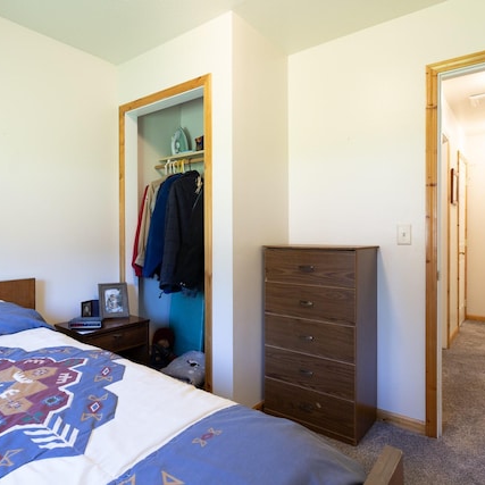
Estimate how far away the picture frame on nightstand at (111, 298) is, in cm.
260.2
